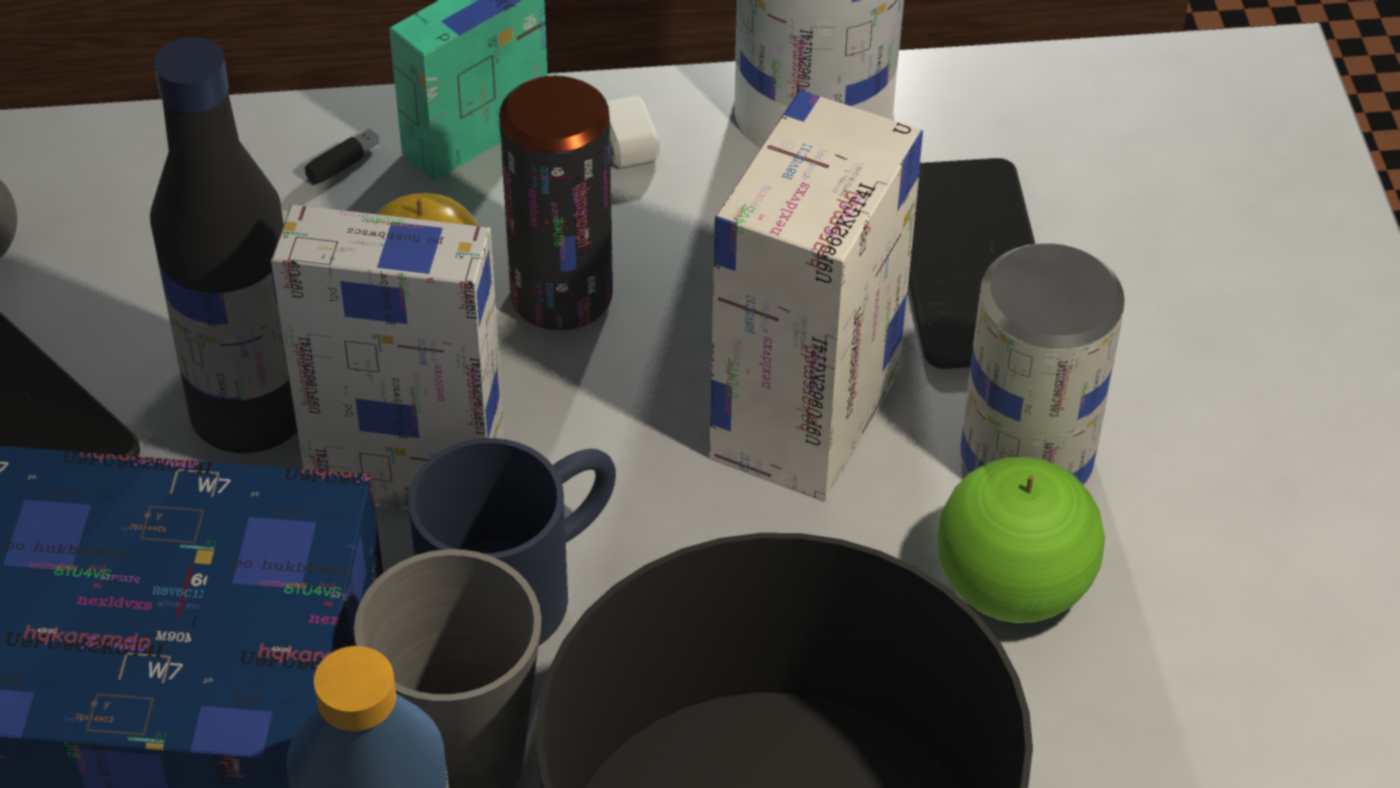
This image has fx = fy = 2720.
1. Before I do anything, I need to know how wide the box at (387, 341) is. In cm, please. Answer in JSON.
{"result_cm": 10}
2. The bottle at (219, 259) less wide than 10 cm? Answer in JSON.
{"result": true}
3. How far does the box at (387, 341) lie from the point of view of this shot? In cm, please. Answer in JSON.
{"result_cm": 122}
